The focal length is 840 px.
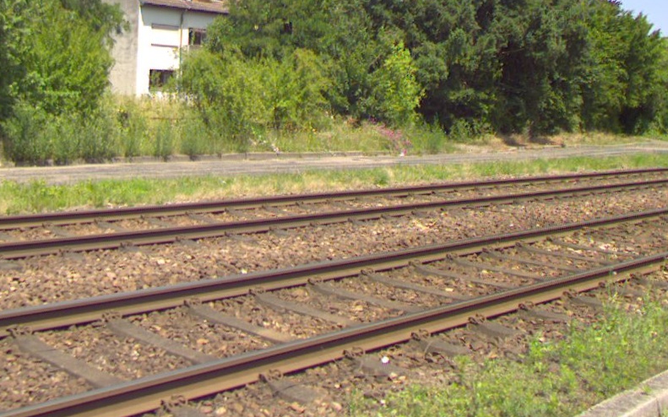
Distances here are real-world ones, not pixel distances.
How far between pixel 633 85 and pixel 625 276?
3913 cm

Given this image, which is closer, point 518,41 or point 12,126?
point 12,126

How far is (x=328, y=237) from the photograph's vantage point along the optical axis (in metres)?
9.39

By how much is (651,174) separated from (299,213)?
13424 millimetres

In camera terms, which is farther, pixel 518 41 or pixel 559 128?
pixel 559 128

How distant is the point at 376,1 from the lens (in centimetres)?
3490

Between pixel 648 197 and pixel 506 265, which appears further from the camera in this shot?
pixel 648 197

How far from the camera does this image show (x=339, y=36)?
36.2m

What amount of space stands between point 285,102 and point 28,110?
9.86 m

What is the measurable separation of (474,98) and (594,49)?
1161cm

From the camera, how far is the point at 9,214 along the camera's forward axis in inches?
343

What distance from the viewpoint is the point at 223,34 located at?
1618 inches

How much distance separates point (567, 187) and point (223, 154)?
29.6 ft

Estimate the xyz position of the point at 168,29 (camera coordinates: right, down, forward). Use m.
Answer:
(-10.38, -10.84, 51.56)

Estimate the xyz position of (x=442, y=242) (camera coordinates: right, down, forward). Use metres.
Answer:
(1.04, 0.31, 8.87)

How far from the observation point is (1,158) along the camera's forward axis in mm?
16623

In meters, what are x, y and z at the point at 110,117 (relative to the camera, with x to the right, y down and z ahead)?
(-5.03, -1.93, 18.36)

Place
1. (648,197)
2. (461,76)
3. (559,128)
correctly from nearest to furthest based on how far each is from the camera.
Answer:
1. (648,197)
2. (461,76)
3. (559,128)

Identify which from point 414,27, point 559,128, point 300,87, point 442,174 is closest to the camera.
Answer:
point 442,174

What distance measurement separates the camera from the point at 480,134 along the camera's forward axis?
33.5 m

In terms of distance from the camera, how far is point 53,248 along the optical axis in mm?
7523

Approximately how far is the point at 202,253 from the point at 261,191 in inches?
216

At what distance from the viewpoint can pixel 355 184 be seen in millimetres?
14797
